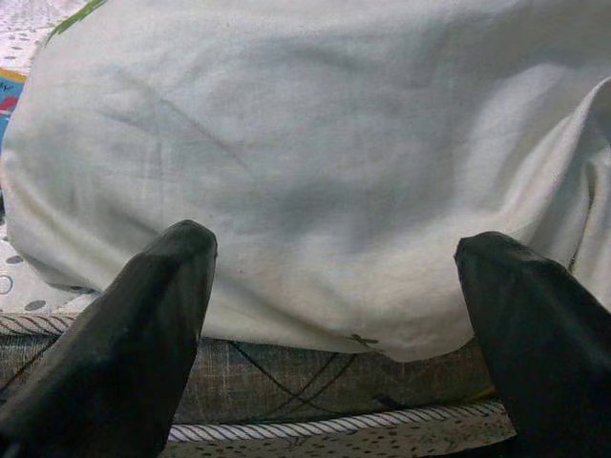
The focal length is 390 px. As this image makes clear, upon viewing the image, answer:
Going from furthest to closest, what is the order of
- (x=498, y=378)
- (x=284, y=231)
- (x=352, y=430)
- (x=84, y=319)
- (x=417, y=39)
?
(x=352, y=430), (x=284, y=231), (x=417, y=39), (x=498, y=378), (x=84, y=319)

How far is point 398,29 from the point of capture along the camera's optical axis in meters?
0.130

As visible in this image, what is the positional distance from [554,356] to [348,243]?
93 millimetres

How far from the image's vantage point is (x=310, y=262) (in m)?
0.157

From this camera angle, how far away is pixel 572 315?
2.49 inches

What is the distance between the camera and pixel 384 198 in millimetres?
147

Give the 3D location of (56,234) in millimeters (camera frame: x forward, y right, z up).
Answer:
(179, -114, -4)

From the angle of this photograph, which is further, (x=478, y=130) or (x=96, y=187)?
(x=96, y=187)

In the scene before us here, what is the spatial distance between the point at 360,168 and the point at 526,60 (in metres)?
0.067

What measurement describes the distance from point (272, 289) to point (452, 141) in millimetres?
91

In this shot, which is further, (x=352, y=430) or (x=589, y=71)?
(x=352, y=430)

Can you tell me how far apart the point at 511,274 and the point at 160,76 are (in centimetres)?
13.6

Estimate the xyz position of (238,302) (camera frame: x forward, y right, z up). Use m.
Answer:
(0.170, -0.029, -0.034)

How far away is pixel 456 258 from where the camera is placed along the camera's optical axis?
10.7cm

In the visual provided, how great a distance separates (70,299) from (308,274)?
0.126 m

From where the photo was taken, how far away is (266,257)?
0.158 m

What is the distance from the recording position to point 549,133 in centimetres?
13.5

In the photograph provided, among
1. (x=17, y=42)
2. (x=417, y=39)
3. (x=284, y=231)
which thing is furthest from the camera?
(x=17, y=42)

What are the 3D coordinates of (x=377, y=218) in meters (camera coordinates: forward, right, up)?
(0.149, 0.028, 0.003)

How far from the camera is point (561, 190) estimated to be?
13.4 cm

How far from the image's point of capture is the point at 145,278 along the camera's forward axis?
68mm

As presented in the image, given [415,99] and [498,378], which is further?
[415,99]
